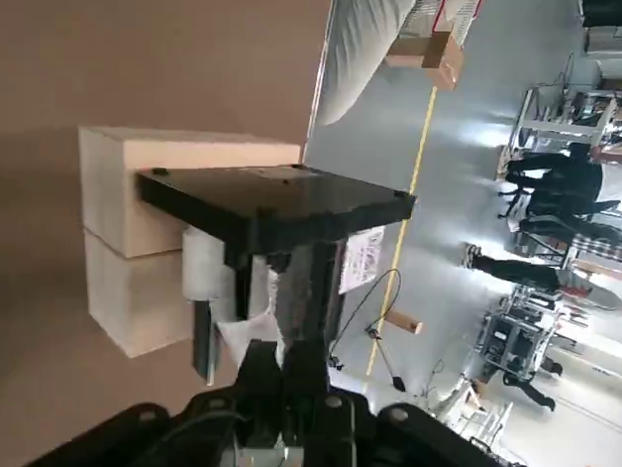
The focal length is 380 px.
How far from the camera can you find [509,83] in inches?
132.12

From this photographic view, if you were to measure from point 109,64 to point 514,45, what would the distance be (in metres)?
3.684

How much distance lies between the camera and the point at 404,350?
10.992ft

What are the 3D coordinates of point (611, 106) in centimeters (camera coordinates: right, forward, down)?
(280.9, 356.0, -118.5)

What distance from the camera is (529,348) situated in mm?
5403

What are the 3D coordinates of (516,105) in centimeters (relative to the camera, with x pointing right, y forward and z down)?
(200.0, 371.2, -124.4)

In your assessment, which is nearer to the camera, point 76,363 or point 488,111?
point 76,363

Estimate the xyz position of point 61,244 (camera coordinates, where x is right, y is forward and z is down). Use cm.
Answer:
(-24.2, 37.0, 1.1)

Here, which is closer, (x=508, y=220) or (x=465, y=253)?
(x=465, y=253)

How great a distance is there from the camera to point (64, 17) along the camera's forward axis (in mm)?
321

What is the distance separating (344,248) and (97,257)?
0.245 meters

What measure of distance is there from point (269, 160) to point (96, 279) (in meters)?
0.212

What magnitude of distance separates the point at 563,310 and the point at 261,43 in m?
6.756

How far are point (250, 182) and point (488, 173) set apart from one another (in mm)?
3821

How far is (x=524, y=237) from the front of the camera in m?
4.714

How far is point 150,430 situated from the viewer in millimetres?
88

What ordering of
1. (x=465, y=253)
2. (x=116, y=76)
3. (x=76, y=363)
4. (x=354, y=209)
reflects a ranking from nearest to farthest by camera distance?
(x=354, y=209) < (x=116, y=76) < (x=76, y=363) < (x=465, y=253)

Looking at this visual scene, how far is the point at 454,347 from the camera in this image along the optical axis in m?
4.611

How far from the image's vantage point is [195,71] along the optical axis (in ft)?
1.379

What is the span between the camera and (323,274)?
27.6cm

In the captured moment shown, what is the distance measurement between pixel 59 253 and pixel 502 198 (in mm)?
4610

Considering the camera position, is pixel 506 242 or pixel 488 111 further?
pixel 506 242

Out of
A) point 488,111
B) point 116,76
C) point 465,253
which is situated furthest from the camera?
point 465,253
